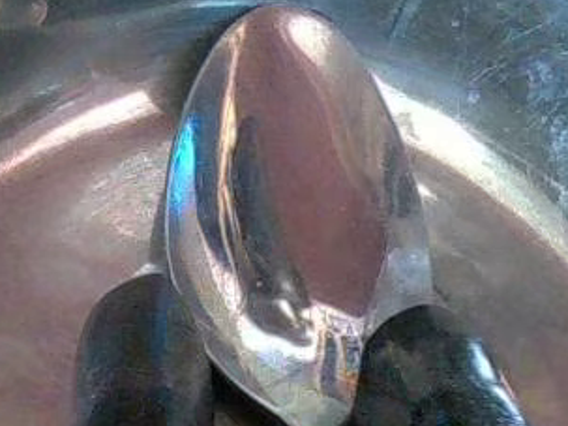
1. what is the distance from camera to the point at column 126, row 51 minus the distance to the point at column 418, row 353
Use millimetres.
41 mm
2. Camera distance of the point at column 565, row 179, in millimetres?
143 mm
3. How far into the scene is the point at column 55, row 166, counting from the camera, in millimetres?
121 mm
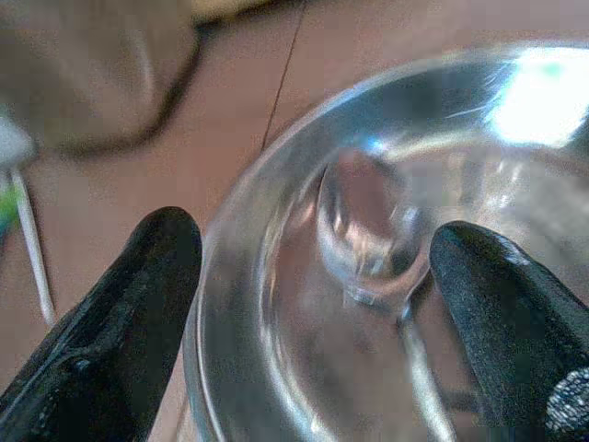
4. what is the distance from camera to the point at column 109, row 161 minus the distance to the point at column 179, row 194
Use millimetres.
46 mm
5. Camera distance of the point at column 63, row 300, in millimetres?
212 mm
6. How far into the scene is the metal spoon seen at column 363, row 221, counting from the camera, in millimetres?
149 mm
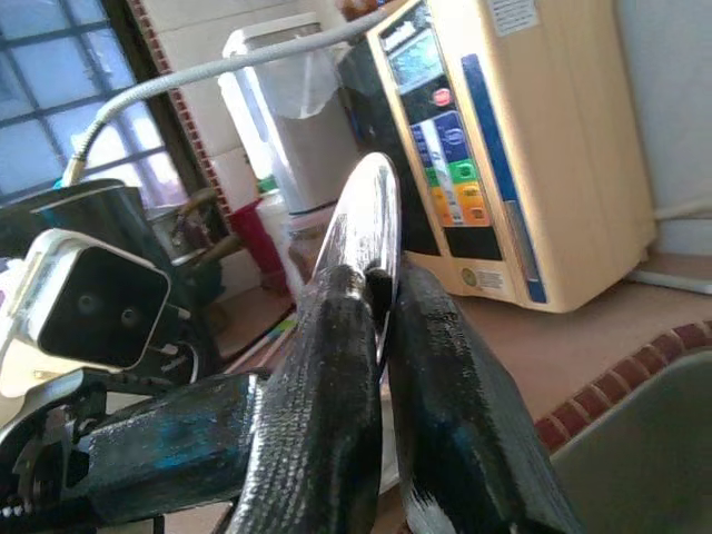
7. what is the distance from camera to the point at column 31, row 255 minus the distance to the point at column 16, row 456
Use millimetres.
34 mm
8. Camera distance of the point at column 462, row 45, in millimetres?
326 mm
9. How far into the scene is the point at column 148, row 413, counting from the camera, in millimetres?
119 mm
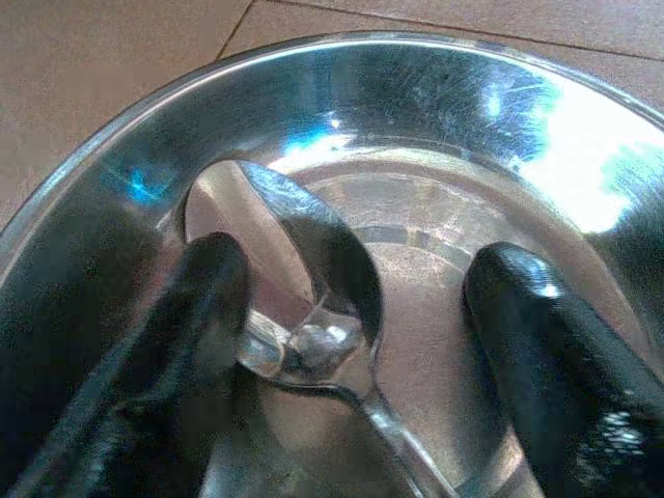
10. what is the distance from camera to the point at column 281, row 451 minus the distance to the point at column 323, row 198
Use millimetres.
-35 mm
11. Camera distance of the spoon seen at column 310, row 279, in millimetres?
107 mm
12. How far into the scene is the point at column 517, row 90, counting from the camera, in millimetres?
127 mm
